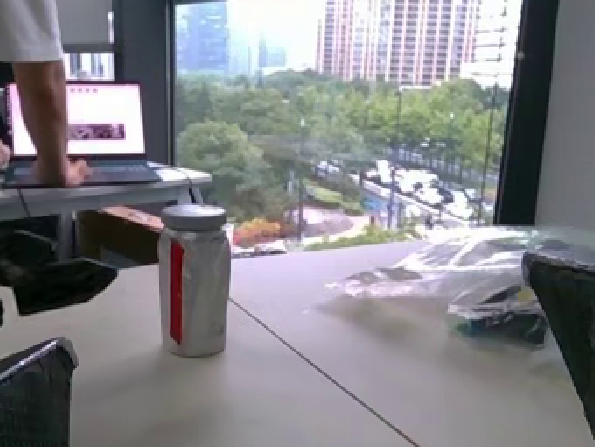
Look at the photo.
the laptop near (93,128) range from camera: 158.4cm
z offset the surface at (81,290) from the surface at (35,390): 35.4cm
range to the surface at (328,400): 46.6cm
